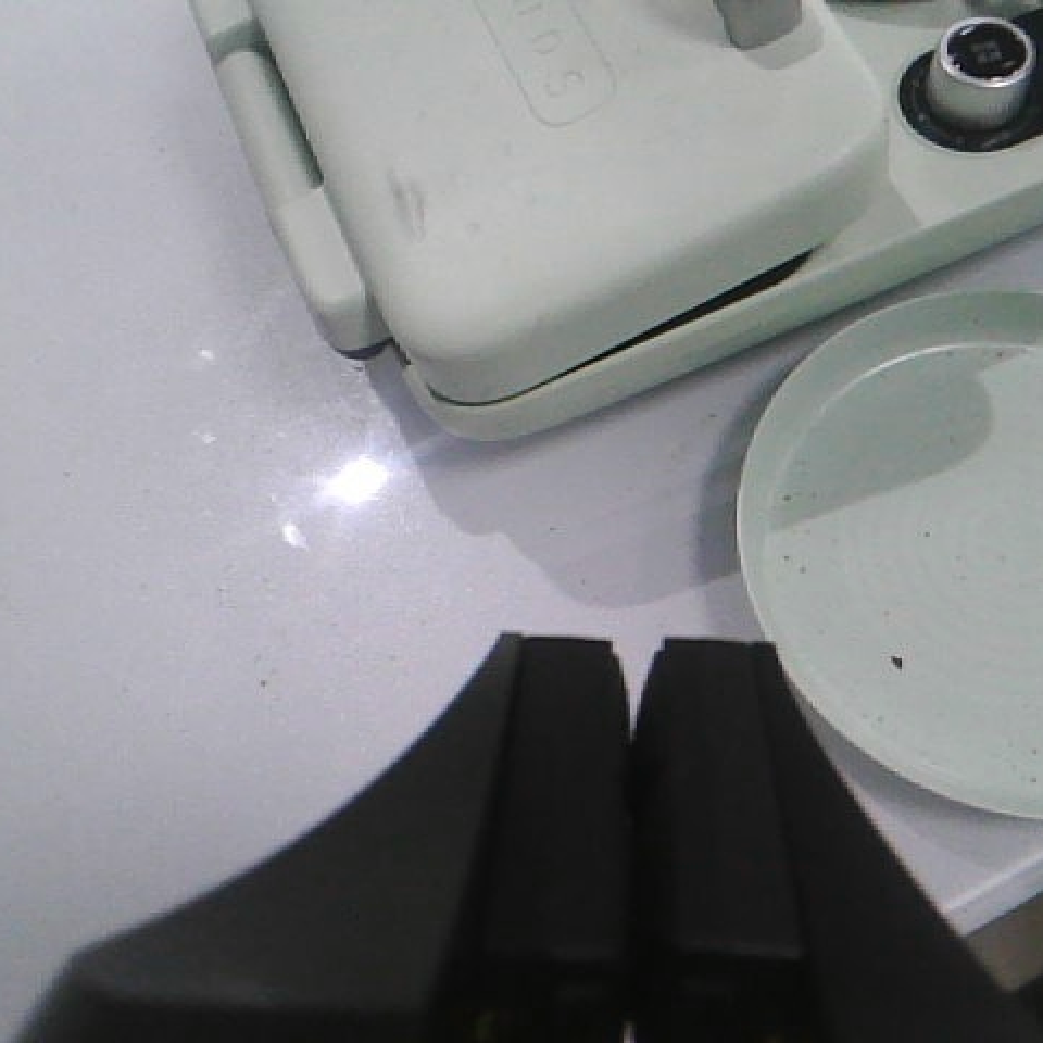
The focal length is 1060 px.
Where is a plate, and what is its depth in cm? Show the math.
Position in the image: (1031, 542)
Edge pixels: (1032, 294), (1032, 815)
Size in the image = 815 - 294 = 521 px
True size ≈ 18.1 cm
Distance from the camera = focal length · true size / size in the image = 1060 · 18.1 / 521 = 36.8 cm
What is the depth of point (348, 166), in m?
0.332
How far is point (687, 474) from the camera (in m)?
0.385
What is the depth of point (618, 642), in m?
0.361
